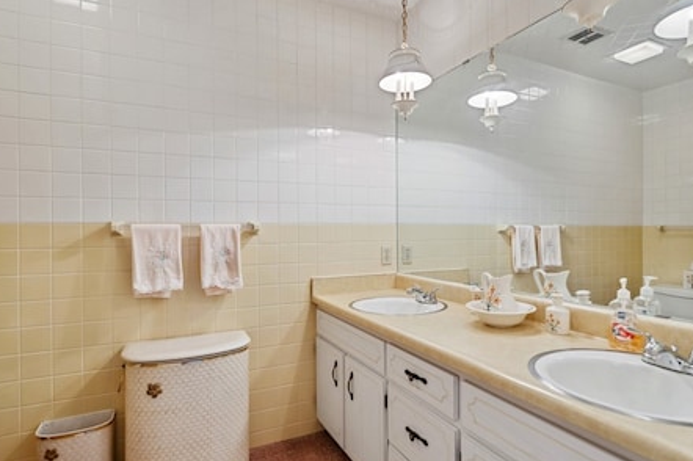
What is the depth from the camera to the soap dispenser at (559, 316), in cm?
136.3
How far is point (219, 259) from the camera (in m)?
1.91
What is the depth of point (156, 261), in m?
1.78
